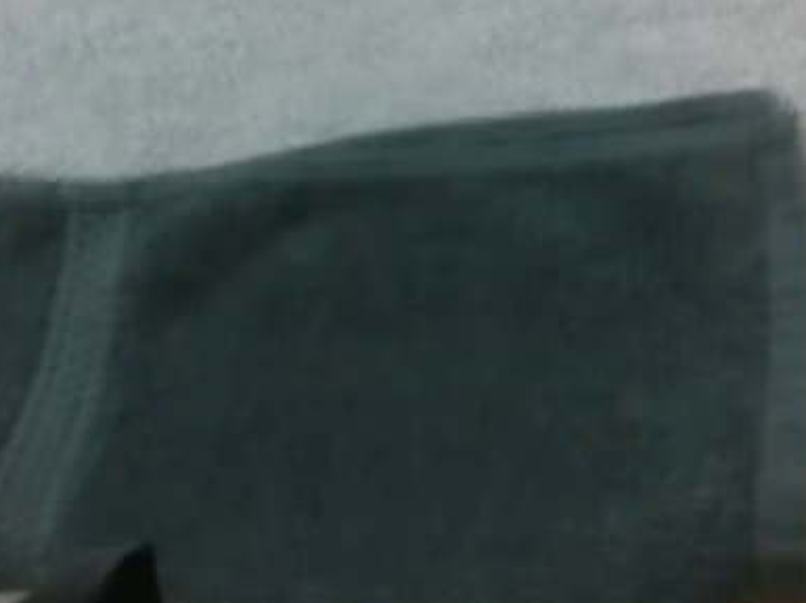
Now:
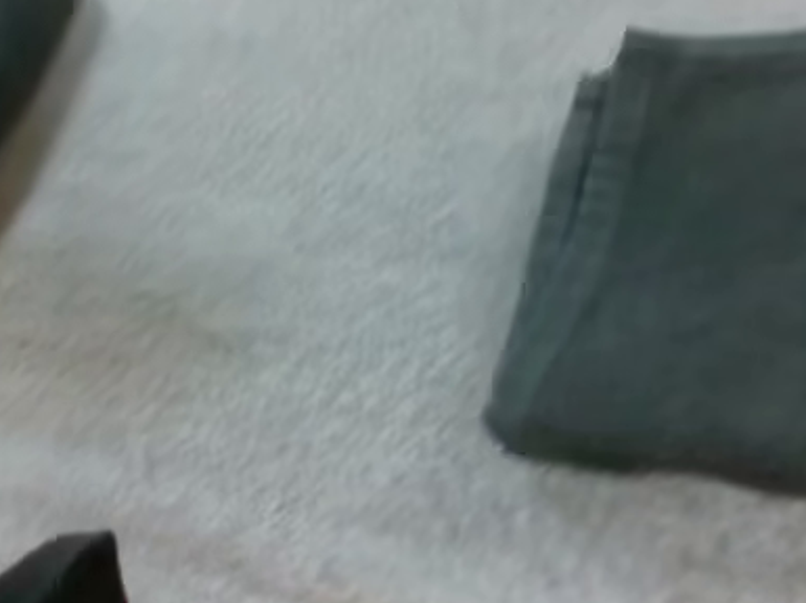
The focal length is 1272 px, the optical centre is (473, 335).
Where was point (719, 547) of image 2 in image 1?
out of view
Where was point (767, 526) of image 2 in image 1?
out of view
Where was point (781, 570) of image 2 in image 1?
out of view
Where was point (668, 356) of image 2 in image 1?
[386, 469]
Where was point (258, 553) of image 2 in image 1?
out of view
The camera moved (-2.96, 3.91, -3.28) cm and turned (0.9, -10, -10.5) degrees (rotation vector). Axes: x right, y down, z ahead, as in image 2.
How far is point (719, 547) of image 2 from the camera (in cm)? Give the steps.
Same point in image 1: out of view, so can't triangulate
Depth ≈ 37.7 cm
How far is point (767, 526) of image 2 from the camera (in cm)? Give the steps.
Same point in image 1: out of view, so can't triangulate
Depth ≈ 37.4 cm
